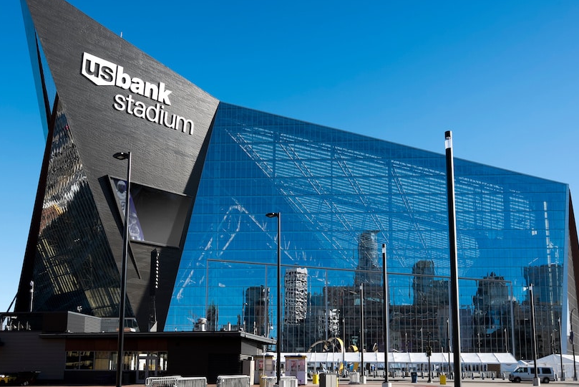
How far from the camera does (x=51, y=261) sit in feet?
241

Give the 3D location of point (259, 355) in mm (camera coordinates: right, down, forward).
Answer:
(-2635, 14178, 60184)

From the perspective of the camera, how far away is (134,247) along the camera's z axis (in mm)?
75890

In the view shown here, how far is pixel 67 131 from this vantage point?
69.0 meters

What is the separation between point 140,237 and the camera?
76389 mm

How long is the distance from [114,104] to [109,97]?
1.05m

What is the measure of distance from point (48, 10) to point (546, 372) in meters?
63.6

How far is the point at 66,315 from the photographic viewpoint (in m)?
53.6

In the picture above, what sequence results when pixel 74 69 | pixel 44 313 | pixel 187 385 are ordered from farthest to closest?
pixel 74 69 → pixel 44 313 → pixel 187 385

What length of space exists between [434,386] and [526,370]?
1818cm

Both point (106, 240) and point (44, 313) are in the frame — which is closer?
point (44, 313)

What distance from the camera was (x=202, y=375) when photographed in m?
49.6

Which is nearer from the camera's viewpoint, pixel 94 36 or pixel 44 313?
pixel 44 313

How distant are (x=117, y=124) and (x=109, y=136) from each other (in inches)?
69.1

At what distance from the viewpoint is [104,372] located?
51.8m

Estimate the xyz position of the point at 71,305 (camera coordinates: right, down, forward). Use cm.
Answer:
(-2373, 1217, 7469)

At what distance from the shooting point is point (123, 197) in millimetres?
72998

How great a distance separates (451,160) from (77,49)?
5316 centimetres

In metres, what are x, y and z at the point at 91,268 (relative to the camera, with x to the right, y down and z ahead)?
(-20.98, 7.91, 72.69)

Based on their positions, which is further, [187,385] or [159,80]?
[159,80]

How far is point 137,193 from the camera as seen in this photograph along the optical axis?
7525 centimetres

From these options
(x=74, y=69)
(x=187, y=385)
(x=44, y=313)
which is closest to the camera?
(x=187, y=385)

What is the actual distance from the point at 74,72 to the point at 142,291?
85.4 feet
